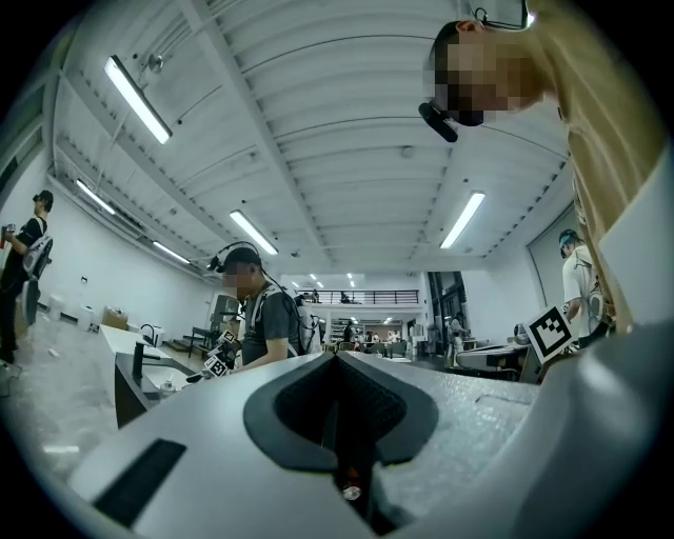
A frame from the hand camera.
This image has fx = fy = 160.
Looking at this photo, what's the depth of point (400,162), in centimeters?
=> about 153.7 centimeters
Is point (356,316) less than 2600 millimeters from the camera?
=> no
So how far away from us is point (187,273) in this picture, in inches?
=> about 155.5 inches
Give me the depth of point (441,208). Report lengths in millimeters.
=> about 2028 millimeters
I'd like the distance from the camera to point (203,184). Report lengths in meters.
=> about 1.836 meters
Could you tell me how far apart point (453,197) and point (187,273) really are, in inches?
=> about 266.8 inches
